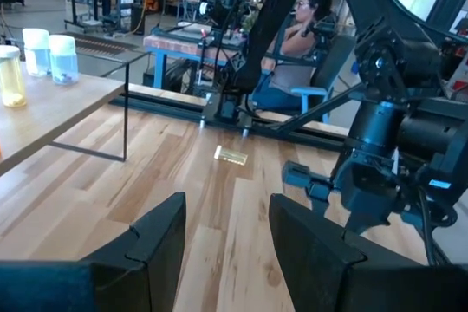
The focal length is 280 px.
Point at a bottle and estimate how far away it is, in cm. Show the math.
Location: (6, 53)
Edges: (3, 45), (12, 106)
Apparent size = sqrt((12 - 3)^2 + (106 - 45)^2) = 62 px
True size: about 6.6 cm
Distance = focal length * true size / apparent size = 280 * 6.6 / 62 = 29.8 cm
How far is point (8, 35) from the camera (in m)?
3.625
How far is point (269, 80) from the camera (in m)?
1.728
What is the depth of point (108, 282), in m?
0.037
